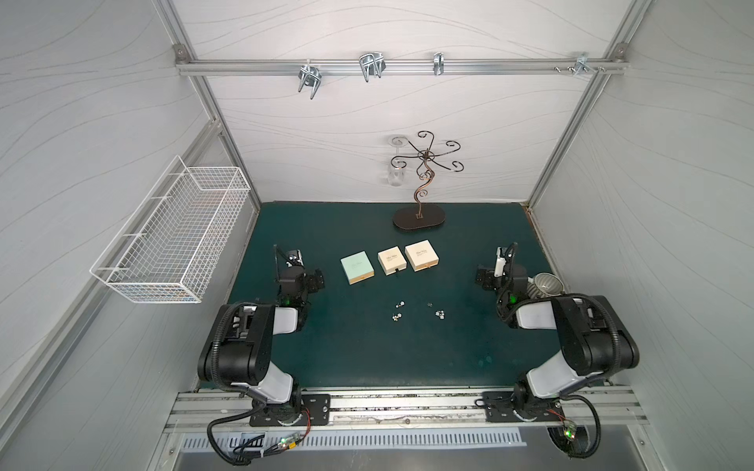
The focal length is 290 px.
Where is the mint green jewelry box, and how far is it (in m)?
(357, 267), 0.998 m
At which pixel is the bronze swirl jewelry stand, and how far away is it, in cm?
(427, 166), 98.8 cm
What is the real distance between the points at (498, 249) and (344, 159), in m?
0.657
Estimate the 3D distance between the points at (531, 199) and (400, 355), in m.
0.871
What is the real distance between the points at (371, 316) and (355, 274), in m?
0.147
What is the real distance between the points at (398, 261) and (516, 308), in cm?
43.4
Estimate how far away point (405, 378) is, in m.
0.796
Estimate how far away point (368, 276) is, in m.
0.982
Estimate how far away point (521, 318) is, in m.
0.690
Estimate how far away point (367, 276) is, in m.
0.979
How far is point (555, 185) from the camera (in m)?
1.131
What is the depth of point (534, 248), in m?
1.116
